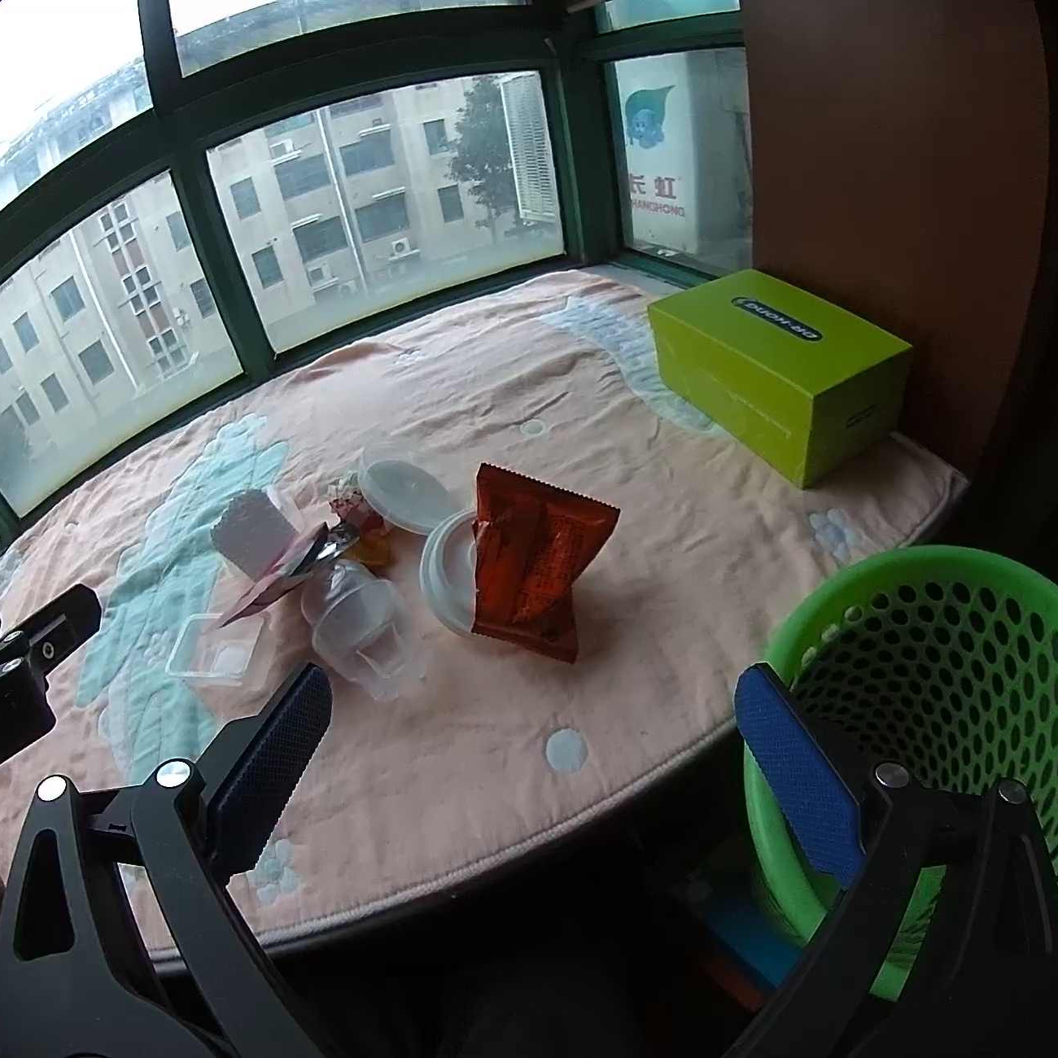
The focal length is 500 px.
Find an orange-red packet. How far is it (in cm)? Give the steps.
Position in the image: (539, 534)
Opposite edges: (504, 640), (550, 485)
Apparent span = sqrt((550 - 504)^2 + (640 - 485)^2) = 162 px
True span ≈ 9.1 cm
Depth = focal length * true span / apparent span = 500 * 9.1 / 162 = 28.1 cm
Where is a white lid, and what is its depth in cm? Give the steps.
Position in the image: (449, 548)
Opposite edges: (447, 519), (448, 628)
Apparent span = sqrt((448 - 447)^2 + (628 - 519)^2) = 109 px
True span ≈ 6.7 cm
Depth = focal length * true span / apparent span = 500 * 6.7 / 109 = 30.7 cm
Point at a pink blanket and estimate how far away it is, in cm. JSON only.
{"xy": [513, 747], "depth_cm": 24.9}
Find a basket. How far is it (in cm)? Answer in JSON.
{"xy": [915, 692], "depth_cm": 29.5}
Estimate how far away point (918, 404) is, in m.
0.345
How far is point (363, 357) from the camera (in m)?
0.662
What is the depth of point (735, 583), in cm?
29.9
